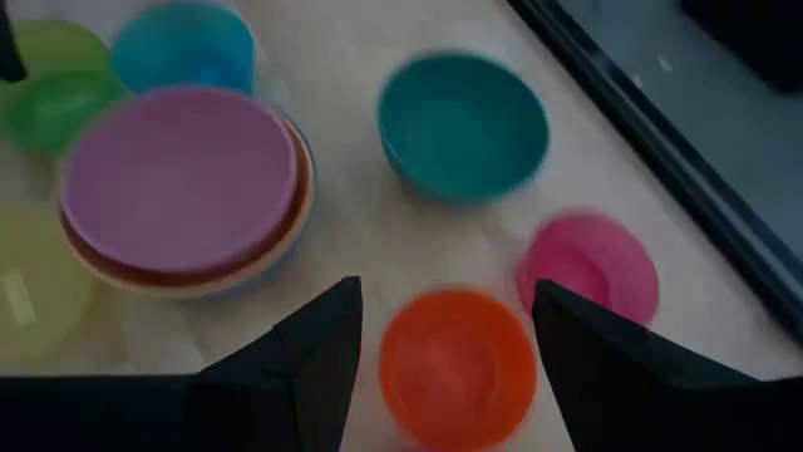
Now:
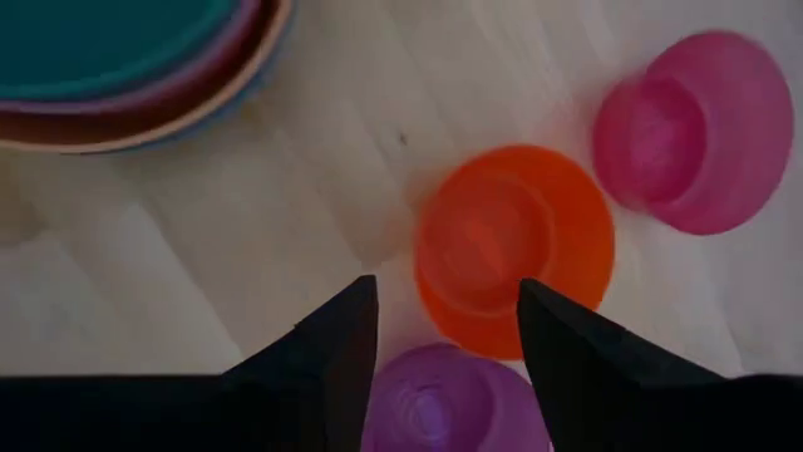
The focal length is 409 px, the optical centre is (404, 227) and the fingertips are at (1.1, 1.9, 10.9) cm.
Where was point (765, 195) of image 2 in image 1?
[651, 313]
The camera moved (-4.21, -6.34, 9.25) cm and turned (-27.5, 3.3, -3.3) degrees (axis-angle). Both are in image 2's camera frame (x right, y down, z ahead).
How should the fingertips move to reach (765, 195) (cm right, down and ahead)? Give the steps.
In image 1: (651, 313)
Lens distortion: small
Without the rotation = (651, 313) rotated by (27.5, -3.3, 3.3) degrees = (622, 127)
Parallax in x = 622 - 765 = -143 px
Pixels from centre = 622 - 404 = 218 px
Depth = (focal length * move right - pixels from centre * move ahead) / parallax = (409 * (-4.21) - 218 * 9.25) / (-143) = (-1721.89 - 2016.5) / (-143) = -3738.39 / (-143) = 26.1 cm
Right of the camera ~ 23.4 cm
Down from the camera ~ -2.1 cm
Offset = (right, down, depth) - fingertips = (23.4, -2.1, 26.1) - (1.1, 1.9, 10.9) = (22.3, -4.0, 15.2) cm
If I closed now, would that point be between the fingertips? no
